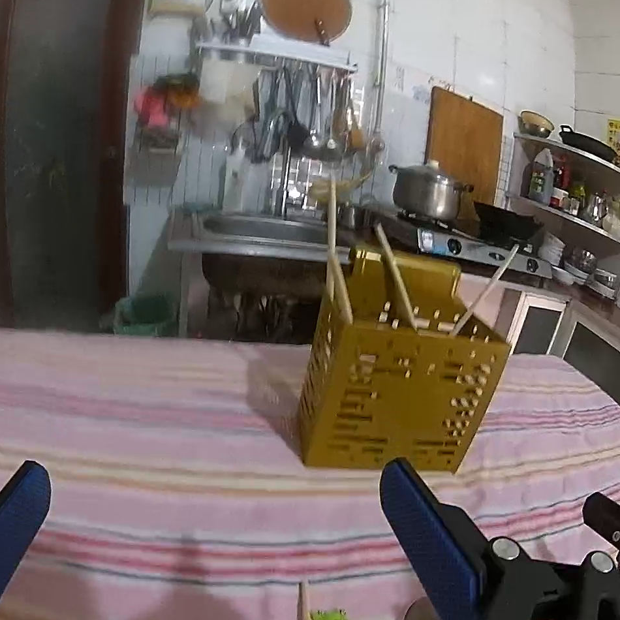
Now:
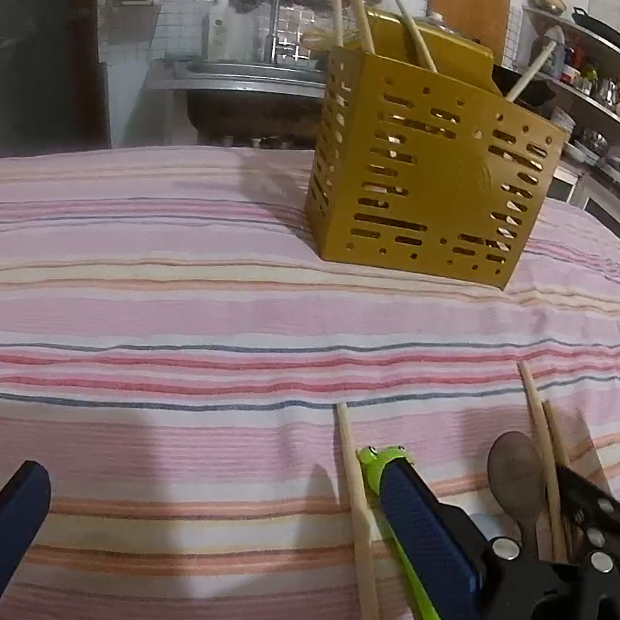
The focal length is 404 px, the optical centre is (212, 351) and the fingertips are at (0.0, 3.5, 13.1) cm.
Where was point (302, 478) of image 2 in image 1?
out of view
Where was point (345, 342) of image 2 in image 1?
[313, 537]
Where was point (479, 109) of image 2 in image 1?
[432, 349]
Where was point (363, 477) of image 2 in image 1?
out of view
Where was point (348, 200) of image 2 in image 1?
[326, 425]
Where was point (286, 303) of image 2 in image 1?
[273, 508]
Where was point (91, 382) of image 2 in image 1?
[136, 561]
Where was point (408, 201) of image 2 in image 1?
[372, 424]
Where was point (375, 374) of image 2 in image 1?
[332, 560]
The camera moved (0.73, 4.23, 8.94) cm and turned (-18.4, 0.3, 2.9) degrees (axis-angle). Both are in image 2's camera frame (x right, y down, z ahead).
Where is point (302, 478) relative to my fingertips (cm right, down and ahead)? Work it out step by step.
In image 1: out of view, so can't triangulate
Depth by eye ≈ 13.8 cm
Right of the camera ≈ 3.2 cm
Down from the camera ≈ 4.6 cm
Offset = (right, down, depth) - fingertips = (3.2, 4.6, 13.8) - (0.0, 3.5, 13.1) = (3.2, 1.1, 0.7) cm
Between the fingers? maybe
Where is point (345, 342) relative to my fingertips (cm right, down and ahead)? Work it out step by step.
In image 1: (313, 537)
Lens distortion: too large to triangulate
Depth by eye ≈ 18.5 cm
Right of the camera ≈ 6.3 cm
Down from the camera ≈ -0.4 cm
Offset = (right, down, depth) - fingertips = (6.3, -0.4, 18.5) - (0.0, 3.5, 13.1) = (6.3, -3.9, 5.4) cm
Between the fingers? no
